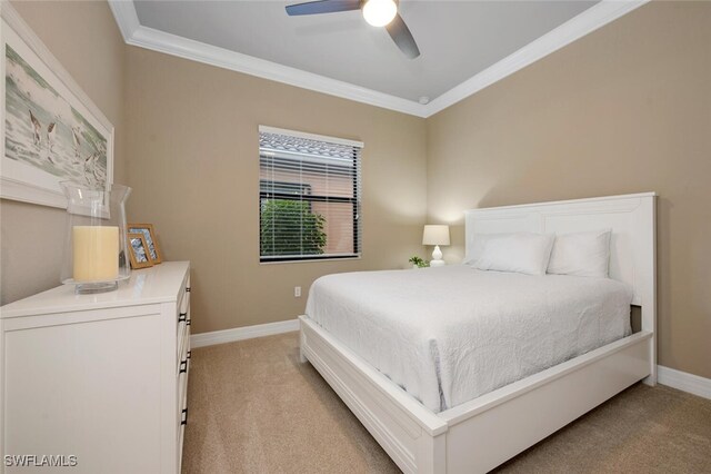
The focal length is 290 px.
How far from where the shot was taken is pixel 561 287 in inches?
69.8

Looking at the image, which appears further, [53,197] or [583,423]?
[583,423]

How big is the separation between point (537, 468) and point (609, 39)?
303 centimetres

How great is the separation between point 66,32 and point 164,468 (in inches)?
77.2

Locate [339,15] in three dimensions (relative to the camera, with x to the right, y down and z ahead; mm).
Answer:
(-133, -1824, 2426)

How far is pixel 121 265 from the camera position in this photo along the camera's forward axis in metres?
1.20

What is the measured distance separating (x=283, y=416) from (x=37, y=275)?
4.44 ft

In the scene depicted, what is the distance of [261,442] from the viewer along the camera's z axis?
5.03 feet

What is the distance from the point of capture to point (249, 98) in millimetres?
3023

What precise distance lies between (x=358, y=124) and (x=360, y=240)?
1.44 meters

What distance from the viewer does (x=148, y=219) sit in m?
2.60

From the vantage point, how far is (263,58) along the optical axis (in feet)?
9.77

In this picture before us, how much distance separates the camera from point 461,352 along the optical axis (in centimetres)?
120

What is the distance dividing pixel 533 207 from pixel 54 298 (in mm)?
3239

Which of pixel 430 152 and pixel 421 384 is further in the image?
pixel 430 152

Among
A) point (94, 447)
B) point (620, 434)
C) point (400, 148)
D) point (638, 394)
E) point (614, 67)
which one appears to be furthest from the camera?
point (400, 148)

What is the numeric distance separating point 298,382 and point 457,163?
303 cm

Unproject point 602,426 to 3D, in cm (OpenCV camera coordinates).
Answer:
(135, 103, 161)

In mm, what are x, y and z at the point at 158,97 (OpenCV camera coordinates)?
(-1771, -1252, 2646)

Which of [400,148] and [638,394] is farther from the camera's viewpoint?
[400,148]

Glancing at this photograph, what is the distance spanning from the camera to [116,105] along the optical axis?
2250mm

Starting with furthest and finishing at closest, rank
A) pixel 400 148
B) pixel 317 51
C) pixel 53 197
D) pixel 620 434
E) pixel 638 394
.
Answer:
pixel 400 148, pixel 317 51, pixel 638 394, pixel 620 434, pixel 53 197

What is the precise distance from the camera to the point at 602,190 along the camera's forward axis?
93.7 inches
